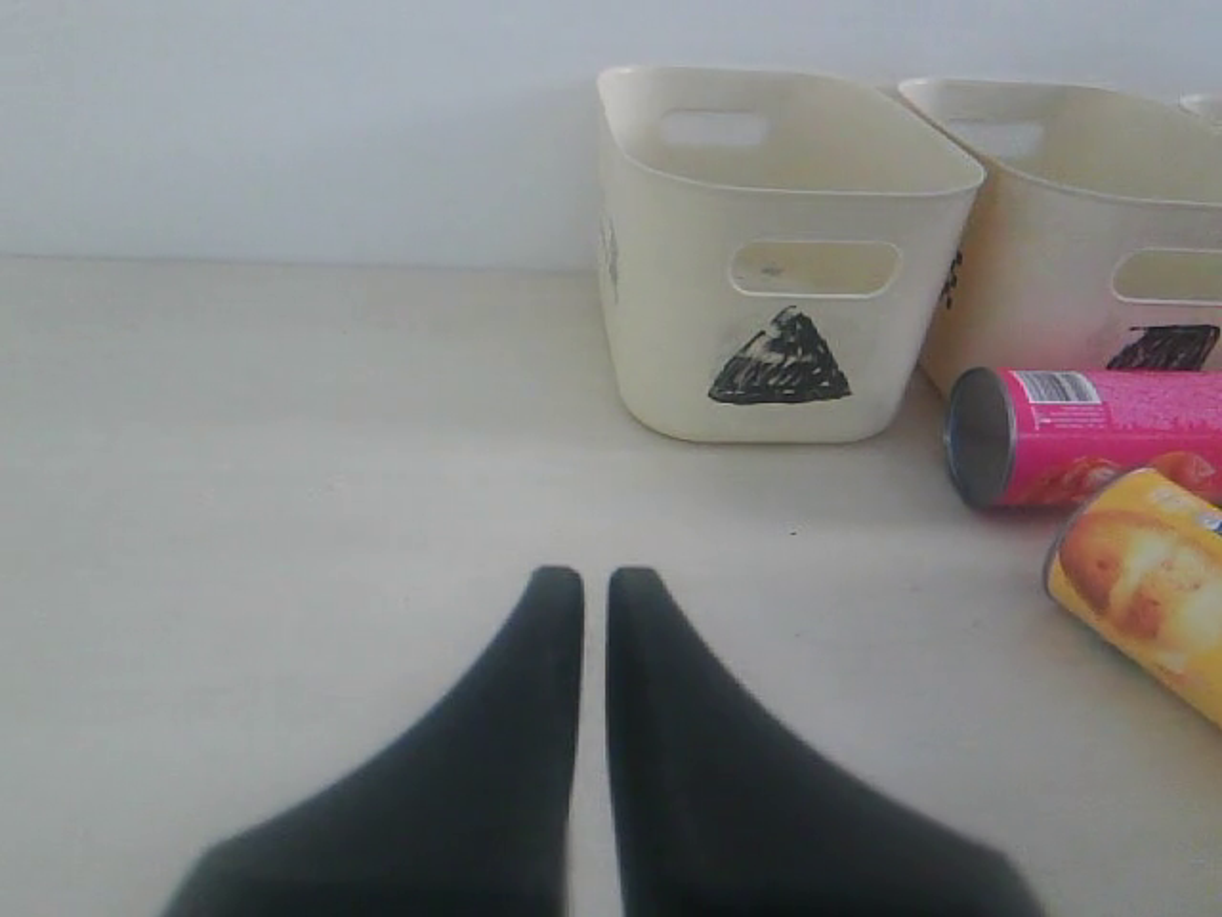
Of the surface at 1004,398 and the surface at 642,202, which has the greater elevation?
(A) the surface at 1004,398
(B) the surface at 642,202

(B) the surface at 642,202

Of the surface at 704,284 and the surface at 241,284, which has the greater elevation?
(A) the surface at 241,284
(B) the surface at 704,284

(B) the surface at 704,284

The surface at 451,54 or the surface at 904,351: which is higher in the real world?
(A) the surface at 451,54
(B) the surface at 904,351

(A) the surface at 451,54

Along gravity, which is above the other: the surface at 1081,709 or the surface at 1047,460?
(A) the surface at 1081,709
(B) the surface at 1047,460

(B) the surface at 1047,460

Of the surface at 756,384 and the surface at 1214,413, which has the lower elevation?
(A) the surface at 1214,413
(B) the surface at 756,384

(B) the surface at 756,384

